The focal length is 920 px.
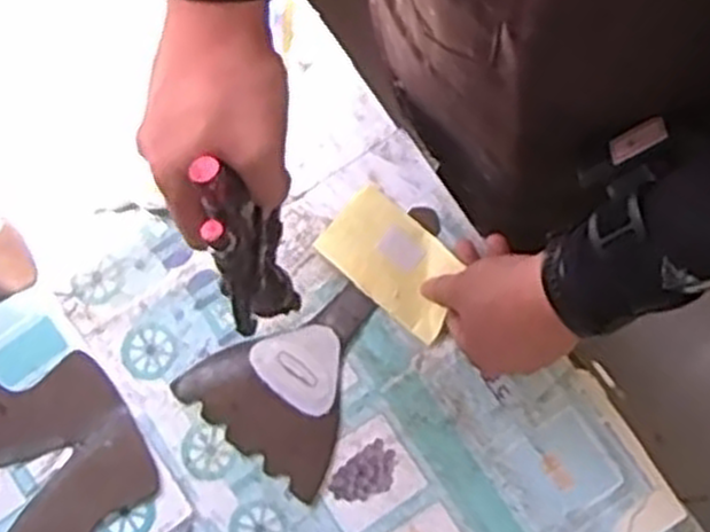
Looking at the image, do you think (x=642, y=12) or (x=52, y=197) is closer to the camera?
(x=642, y=12)

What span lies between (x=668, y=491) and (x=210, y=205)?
378 mm

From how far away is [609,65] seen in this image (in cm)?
40.1

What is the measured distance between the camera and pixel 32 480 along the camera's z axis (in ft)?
2.143

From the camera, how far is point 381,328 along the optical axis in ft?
2.129

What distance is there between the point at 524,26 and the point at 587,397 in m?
0.327

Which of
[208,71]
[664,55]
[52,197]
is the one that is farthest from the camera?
[52,197]

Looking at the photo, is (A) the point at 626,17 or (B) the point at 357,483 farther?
(B) the point at 357,483

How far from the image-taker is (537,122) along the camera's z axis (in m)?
0.468

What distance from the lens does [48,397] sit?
66.2cm

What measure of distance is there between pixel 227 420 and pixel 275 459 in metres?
0.044

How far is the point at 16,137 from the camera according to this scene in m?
0.698

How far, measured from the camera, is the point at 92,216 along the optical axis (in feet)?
2.244

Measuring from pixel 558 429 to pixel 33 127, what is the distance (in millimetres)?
446

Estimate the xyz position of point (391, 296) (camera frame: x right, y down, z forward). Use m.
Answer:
(0.026, 0.022, 0.650)

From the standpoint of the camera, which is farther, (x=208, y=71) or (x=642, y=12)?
(x=208, y=71)

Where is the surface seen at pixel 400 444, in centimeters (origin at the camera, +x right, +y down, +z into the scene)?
(3.2, 12.4, 63.6)

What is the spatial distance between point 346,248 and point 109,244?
0.177m

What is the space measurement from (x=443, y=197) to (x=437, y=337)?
0.337 feet

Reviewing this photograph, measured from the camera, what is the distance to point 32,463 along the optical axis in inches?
25.76

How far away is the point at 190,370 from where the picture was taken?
2.162 feet

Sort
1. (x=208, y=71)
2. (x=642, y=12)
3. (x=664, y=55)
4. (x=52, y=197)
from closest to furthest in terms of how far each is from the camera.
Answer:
1. (x=642, y=12)
2. (x=664, y=55)
3. (x=208, y=71)
4. (x=52, y=197)

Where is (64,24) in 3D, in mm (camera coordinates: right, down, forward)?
(-224, -186, 710)
